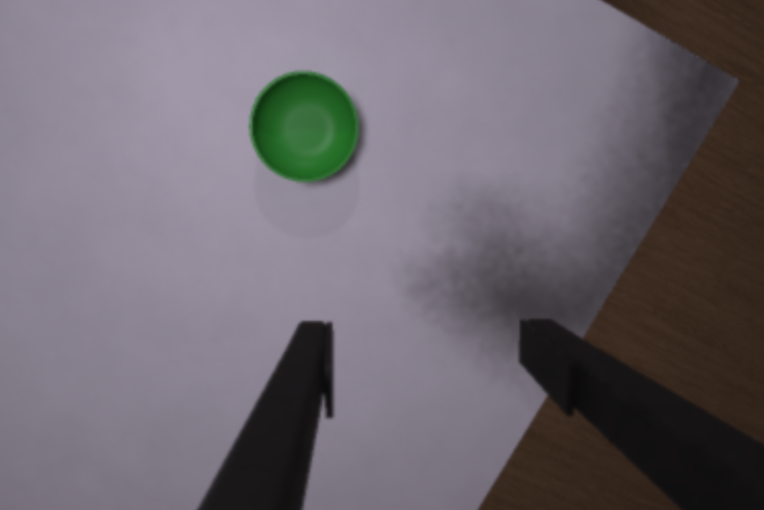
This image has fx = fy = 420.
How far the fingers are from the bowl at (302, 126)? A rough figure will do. ~30 cm.
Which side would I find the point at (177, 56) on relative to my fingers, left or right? Left.
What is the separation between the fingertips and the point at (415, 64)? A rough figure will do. ~32 cm.
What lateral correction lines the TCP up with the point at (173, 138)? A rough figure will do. Left by 18 cm.
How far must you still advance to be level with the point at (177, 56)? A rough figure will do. ~28 cm.
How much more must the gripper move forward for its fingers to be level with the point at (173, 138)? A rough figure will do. ~28 cm.
